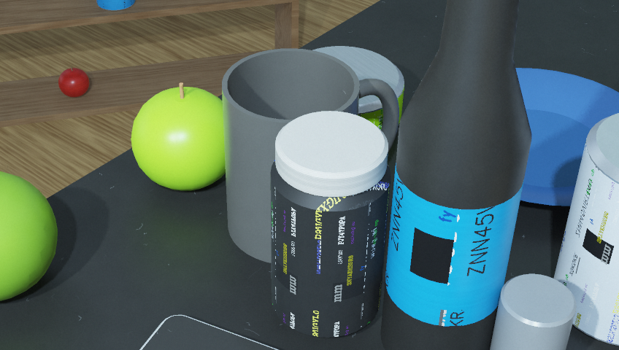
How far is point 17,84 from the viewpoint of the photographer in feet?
7.789

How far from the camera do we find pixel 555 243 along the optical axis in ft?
1.954

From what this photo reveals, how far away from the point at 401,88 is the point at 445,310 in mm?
228

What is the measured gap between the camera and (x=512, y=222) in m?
0.462

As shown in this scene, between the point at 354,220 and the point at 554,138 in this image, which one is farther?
the point at 554,138

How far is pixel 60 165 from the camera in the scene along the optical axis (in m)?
2.150

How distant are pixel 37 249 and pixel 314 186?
16.2cm

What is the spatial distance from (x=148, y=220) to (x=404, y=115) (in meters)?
0.220

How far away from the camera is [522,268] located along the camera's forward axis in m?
0.577

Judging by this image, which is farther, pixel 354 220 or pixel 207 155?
pixel 207 155

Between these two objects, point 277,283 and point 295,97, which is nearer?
point 277,283

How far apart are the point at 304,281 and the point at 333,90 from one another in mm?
129

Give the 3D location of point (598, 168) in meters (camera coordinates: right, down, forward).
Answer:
(0.141, -0.003, 0.481)

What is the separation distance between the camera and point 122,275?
56.7 centimetres

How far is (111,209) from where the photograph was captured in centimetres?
61.3

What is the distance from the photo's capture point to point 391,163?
656 millimetres

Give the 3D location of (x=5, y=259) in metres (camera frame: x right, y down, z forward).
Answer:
(-0.158, 0.044, 0.511)
